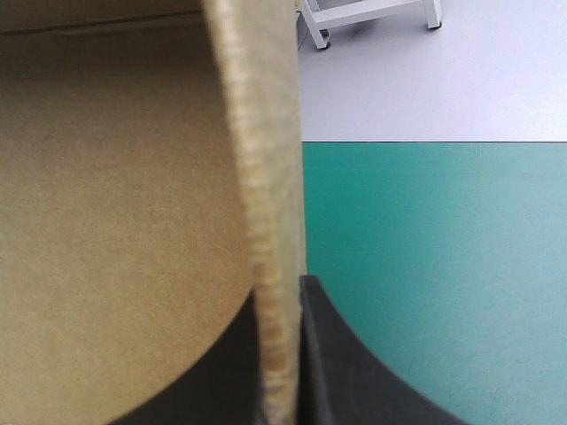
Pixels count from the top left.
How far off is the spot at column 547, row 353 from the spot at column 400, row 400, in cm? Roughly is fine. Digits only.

43

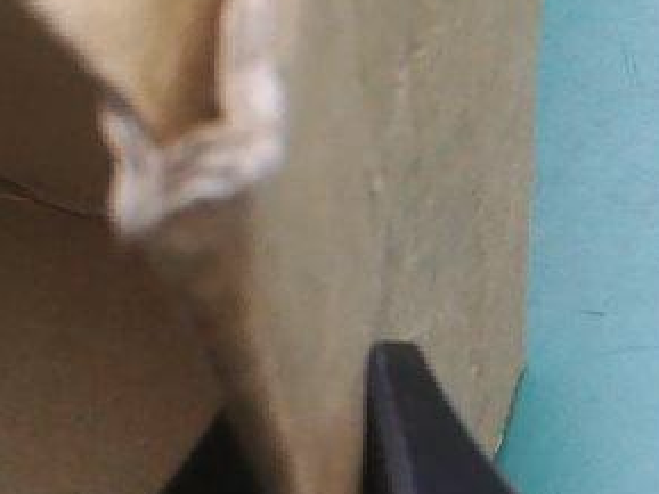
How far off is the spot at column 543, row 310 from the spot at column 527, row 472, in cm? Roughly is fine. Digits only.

3

